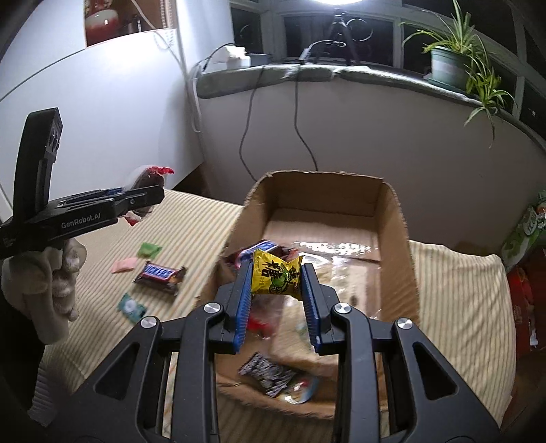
**The spot at pixel (345, 226) or the yellow candy packet seen at (275, 276): which one is nearer the camera?**
the yellow candy packet seen at (275, 276)

**In terms of depth, which comes first from the camera: the teal mint packet seen at (131, 307) or the green packet seen at (149, 249)?**
the teal mint packet

**Length of the straight line joining the green packet seen at (149, 249) and the yellow candy packet seen at (275, 276)? Measure in m.**
approx. 0.25 m

**Please tell me the depth of the open box seen at (392, 211) as seen from the camera. Measure in m.**
approx. 0.22 m

